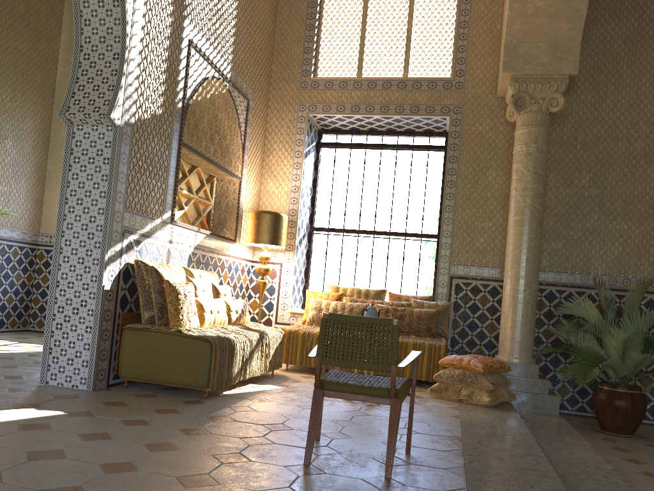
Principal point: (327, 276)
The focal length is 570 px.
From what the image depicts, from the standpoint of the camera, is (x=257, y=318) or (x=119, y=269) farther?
(x=257, y=318)

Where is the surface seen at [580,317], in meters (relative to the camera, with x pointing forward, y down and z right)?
(10.09, 0.72, 4.52)

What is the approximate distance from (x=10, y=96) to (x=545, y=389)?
11.6 metres

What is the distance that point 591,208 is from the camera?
10.2 m

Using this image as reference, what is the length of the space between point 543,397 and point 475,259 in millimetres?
2808

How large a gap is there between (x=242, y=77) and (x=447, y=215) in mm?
4532

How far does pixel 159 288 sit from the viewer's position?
7056mm

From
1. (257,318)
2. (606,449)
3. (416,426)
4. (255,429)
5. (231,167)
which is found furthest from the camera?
(257,318)

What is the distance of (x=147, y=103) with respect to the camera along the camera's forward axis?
7.22m

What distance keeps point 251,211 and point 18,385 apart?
16.8 ft

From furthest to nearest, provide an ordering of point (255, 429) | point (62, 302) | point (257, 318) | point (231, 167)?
point (257, 318) → point (231, 167) → point (62, 302) → point (255, 429)

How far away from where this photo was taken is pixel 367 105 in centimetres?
1114

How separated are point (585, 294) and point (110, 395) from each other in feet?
26.4

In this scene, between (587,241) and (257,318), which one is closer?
(587,241)

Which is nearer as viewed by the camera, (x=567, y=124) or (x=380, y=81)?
(x=567, y=124)

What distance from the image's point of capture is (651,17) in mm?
10115

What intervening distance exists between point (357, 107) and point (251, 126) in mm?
2135

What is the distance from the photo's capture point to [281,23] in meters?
11.6

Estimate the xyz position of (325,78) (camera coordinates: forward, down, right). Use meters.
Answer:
(11.36, -3.98, -0.03)

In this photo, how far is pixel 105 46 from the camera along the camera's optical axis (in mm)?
6702

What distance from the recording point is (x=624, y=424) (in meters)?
8.43

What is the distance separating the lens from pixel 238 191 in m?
10.4

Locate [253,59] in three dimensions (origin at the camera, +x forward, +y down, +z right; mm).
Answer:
(10615, -4076, -1373)
